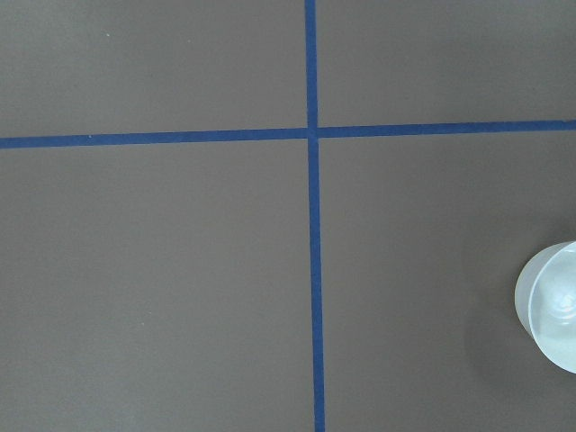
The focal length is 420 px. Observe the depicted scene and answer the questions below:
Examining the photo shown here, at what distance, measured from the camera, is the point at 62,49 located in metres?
0.384

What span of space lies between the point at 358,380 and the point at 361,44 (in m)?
0.315

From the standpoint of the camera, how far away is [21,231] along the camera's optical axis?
392 mm

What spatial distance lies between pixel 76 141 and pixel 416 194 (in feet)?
1.049

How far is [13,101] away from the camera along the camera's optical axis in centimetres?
38.6

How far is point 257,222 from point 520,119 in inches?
10.33

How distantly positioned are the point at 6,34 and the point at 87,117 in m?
0.107

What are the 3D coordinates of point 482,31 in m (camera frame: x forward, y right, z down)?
(0.383, 0.179, -0.171)

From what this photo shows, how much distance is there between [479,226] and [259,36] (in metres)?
0.270

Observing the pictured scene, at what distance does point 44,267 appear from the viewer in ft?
1.290

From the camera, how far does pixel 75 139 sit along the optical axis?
388mm

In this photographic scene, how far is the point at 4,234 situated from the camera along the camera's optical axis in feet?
1.286

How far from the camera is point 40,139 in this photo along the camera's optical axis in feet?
1.272

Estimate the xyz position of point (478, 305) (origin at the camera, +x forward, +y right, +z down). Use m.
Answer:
(0.395, 0.180, 0.083)

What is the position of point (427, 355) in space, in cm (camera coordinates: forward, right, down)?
(39.8, 13.3, 13.2)

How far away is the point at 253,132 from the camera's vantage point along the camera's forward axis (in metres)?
0.388

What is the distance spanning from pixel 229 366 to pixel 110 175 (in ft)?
0.696

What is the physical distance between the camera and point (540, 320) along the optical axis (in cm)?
38.6
